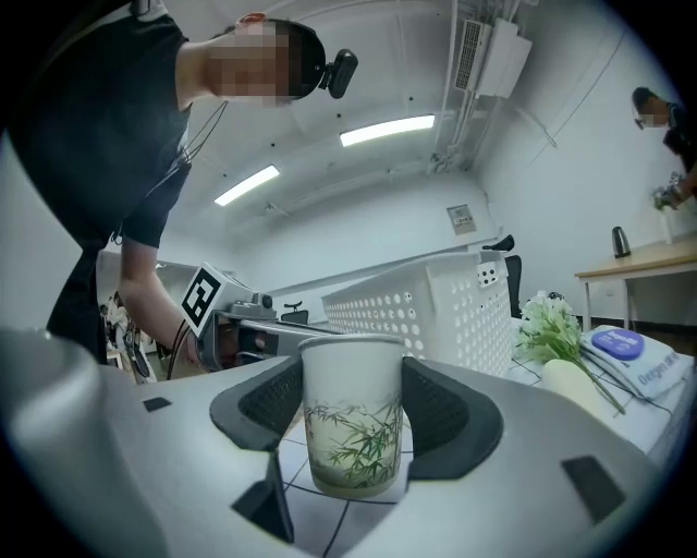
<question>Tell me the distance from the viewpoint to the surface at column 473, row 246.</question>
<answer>258.9 centimeters</answer>
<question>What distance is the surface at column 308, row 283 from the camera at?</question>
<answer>329.7 centimeters</answer>
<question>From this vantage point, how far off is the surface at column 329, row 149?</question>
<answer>225.3 centimeters</answer>
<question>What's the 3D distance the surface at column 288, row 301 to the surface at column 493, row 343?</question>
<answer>356.5 centimeters</answer>
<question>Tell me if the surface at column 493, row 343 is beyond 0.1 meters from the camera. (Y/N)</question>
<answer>Y</answer>
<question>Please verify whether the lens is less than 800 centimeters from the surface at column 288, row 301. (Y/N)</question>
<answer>Y</answer>
